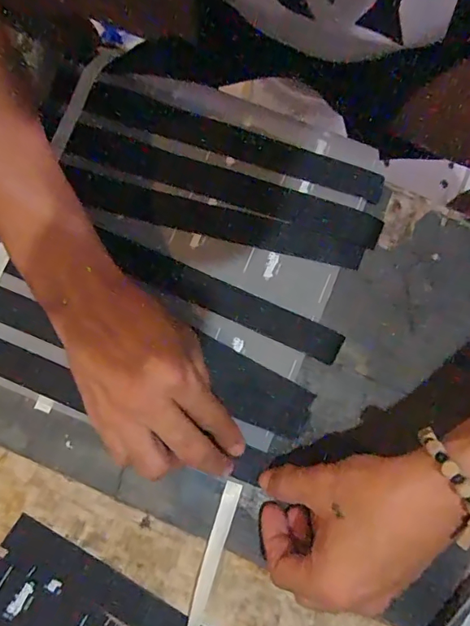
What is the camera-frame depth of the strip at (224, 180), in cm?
36.9
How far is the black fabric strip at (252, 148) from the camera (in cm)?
37.3
